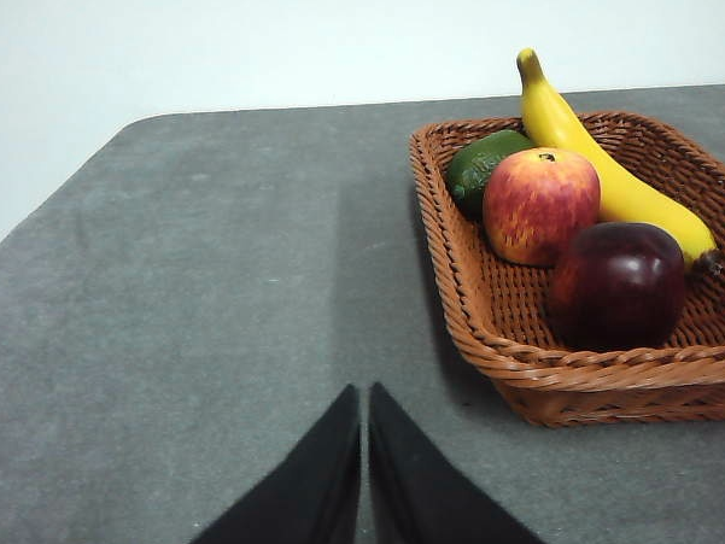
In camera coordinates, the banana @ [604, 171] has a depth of 14.2 inches.
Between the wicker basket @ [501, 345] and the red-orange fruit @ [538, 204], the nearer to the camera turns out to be the wicker basket.
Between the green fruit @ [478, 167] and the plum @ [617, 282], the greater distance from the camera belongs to the green fruit.
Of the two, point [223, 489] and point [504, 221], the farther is point [504, 221].
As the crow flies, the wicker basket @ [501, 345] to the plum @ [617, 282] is 3.0 inches.
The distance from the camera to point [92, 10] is 24.9 inches.
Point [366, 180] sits 20.0 inches from the camera.
